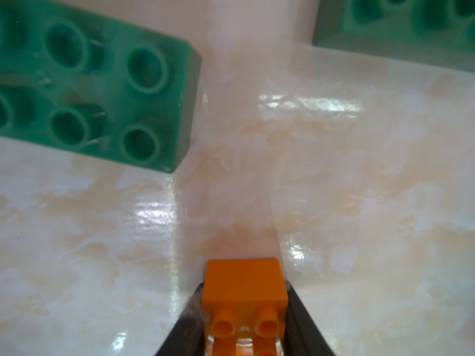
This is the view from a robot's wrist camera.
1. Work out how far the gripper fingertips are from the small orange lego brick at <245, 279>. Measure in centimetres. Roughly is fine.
2 centimetres in a straight line.
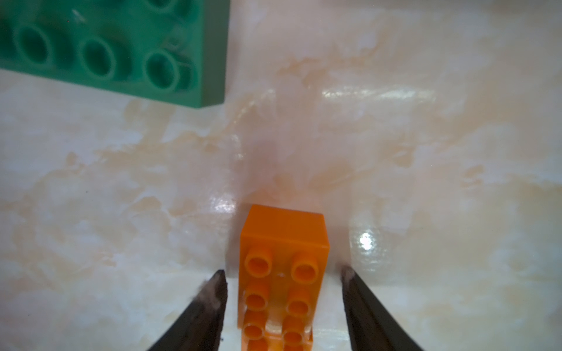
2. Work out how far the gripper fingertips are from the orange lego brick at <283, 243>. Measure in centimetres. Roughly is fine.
4 centimetres in a straight line.
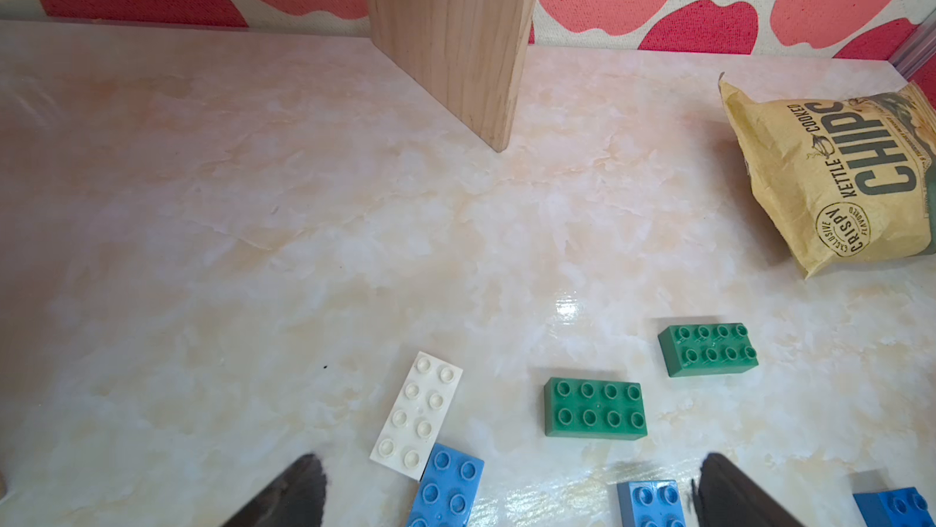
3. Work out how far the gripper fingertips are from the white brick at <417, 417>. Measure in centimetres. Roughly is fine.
16 centimetres in a straight line.
